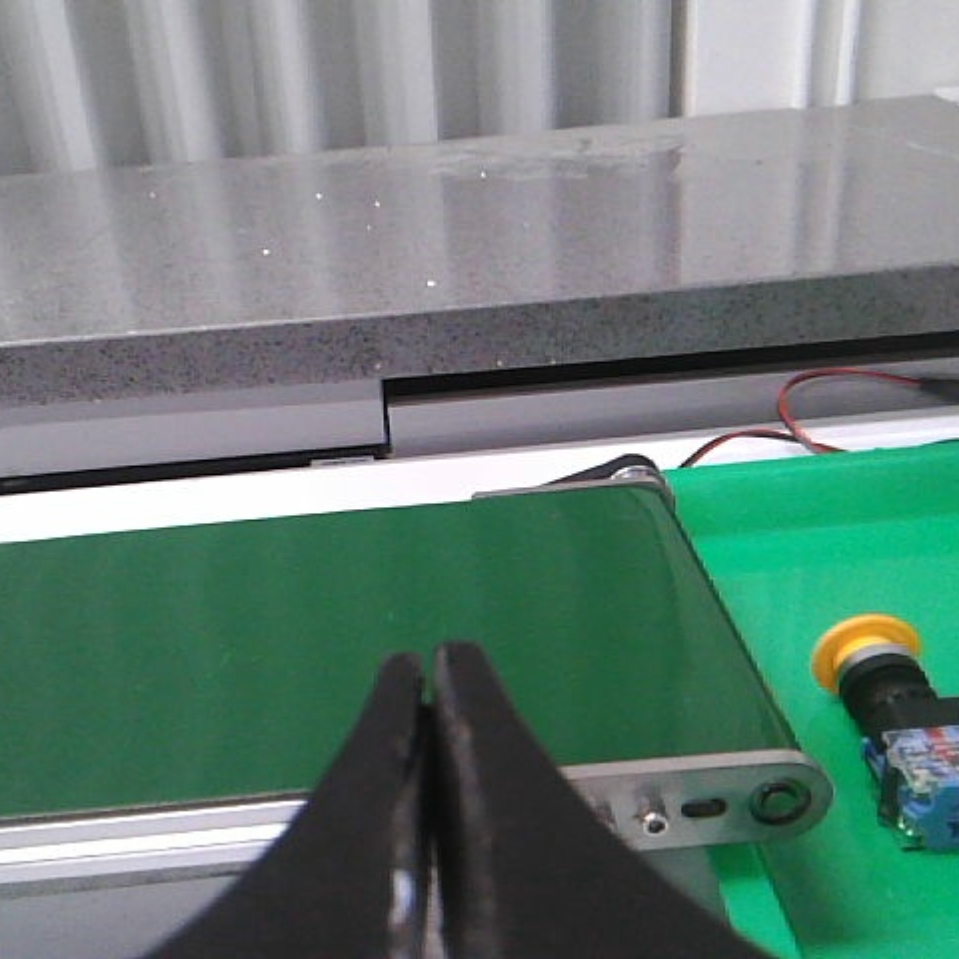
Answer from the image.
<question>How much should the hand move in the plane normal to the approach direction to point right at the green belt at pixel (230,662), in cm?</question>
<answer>Move the gripper 5.8 centimeters to the left and 8.3 centimeters down.</answer>
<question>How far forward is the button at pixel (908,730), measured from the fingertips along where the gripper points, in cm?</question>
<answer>Approx. 13.1 centimeters.</answer>
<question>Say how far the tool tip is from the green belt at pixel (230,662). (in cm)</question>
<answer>Approximately 17.7 centimeters.</answer>
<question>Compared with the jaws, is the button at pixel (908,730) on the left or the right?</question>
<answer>Looks like right.</answer>
